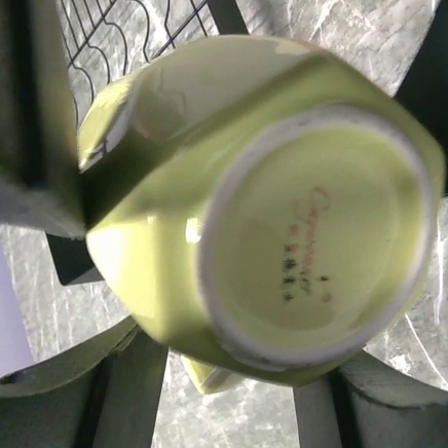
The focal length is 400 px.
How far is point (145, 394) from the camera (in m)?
0.113
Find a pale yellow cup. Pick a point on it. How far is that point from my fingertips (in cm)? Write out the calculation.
Where the fingertips would meet: pixel (229, 297), depth ~ 14.9 cm
Pale yellow cup: pixel (265, 241), depth ~ 6.6 cm
Forward = object depth - fingertip depth = 6.6 - 14.9 = -8.3 cm
Right of the fingertips ~ 0.9 cm
Down from the fingertips ~ -1.9 cm
Total distance = sqrt(forward**2 + right**2 + down**2) = sqrt((-8.3)**2 + 0.9**2 + (-1.9)**2) = 8.6 cm
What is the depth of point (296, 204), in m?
0.065
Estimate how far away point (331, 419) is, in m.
0.076
